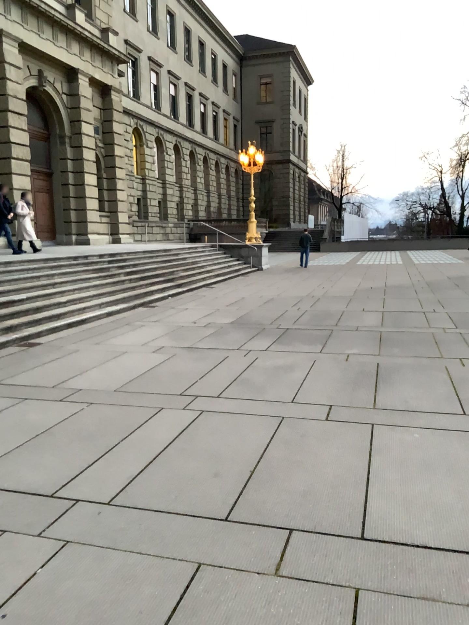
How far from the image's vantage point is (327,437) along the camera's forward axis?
13.3 feet

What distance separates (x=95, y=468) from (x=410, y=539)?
6.77ft

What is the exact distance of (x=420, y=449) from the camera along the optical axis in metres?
3.77

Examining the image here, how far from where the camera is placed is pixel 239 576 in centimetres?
243

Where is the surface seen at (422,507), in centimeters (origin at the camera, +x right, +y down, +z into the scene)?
(108, 115, 298)

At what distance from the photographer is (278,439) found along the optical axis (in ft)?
13.3

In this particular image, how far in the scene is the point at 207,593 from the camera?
2322 mm

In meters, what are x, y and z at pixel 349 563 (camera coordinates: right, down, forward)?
(0.55, 1.24, 2.49)

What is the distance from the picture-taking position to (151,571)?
2473 mm

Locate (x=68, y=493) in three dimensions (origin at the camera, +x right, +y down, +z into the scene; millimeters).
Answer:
(-1026, 1166, 3242)

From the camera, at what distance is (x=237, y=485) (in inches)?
130

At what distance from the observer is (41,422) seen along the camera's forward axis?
4.52m

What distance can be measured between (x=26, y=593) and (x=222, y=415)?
243 centimetres

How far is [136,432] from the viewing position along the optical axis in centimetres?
425

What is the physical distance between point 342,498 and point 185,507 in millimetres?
928
